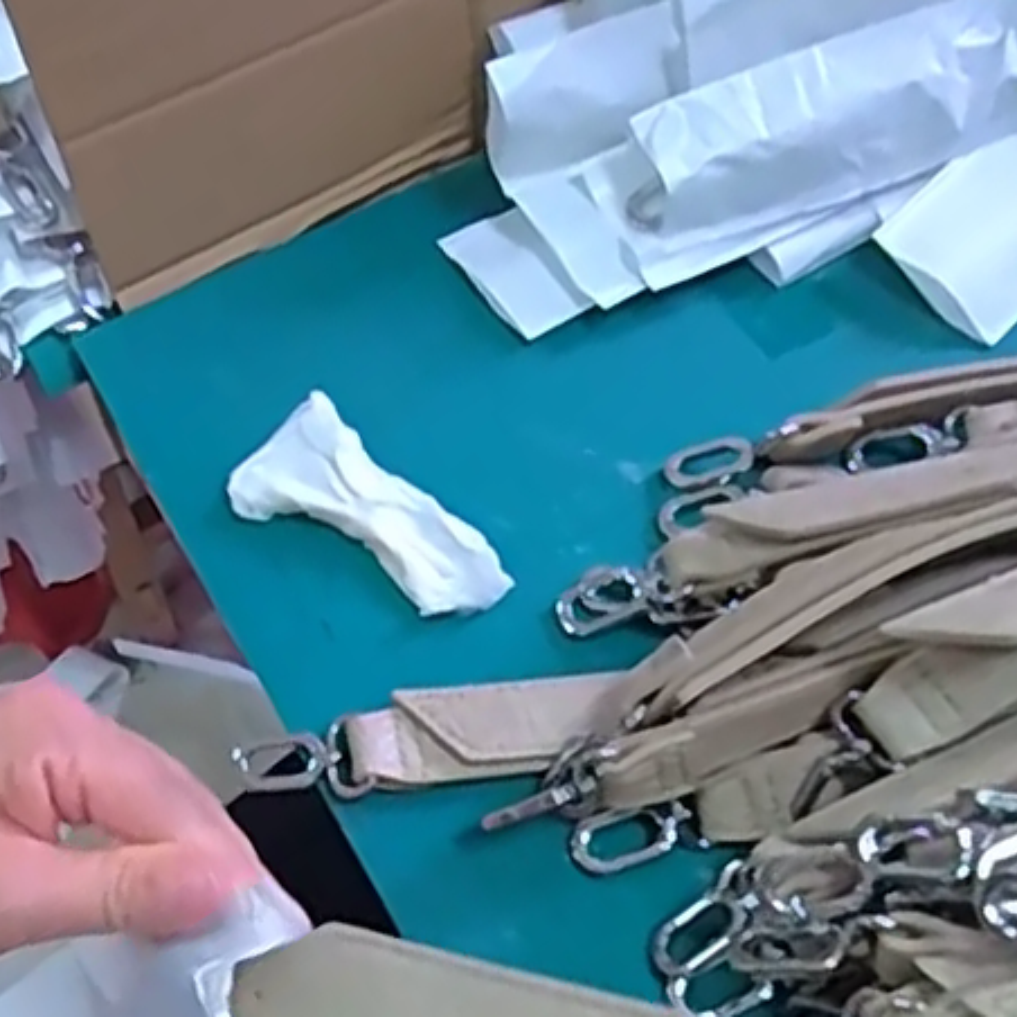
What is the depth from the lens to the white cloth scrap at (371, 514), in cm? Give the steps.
Edge pixels: (278, 426), (484, 610)
Real span across the line of sight ≈ 9.0 cm
Span in the image = √((484 − 278)² + (610 − 426)²) = 276 px
Focal length ≈ 1250 px
Depth = focal length × real span ÷ span in the image = 1250 × 9.0 ÷ 276 = 40.8 cm
